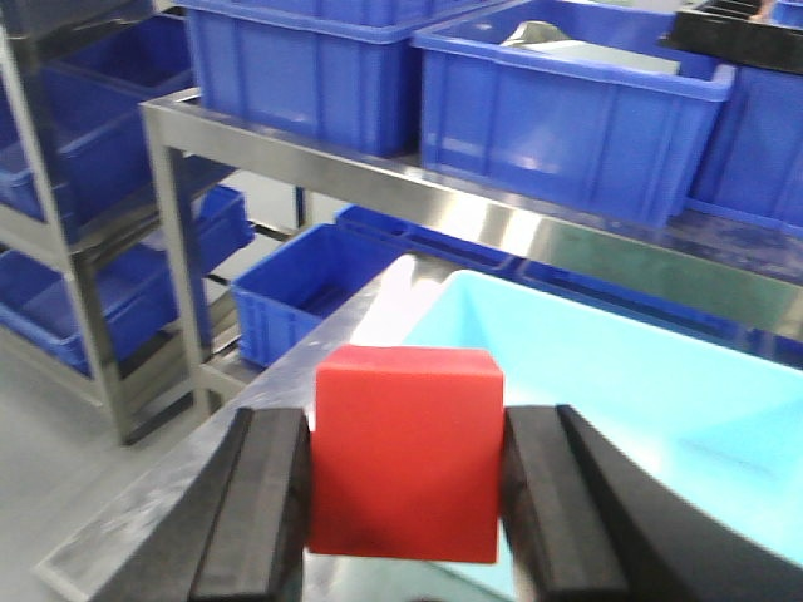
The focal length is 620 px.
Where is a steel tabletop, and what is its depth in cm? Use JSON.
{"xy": [144, 498], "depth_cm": 44.4}
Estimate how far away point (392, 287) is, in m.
0.663
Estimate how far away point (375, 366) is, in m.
0.109
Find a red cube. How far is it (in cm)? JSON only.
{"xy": [408, 458], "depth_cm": 11.3}
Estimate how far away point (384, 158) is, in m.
0.822
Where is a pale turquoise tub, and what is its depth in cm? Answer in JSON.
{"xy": [653, 401], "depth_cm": 52.4}
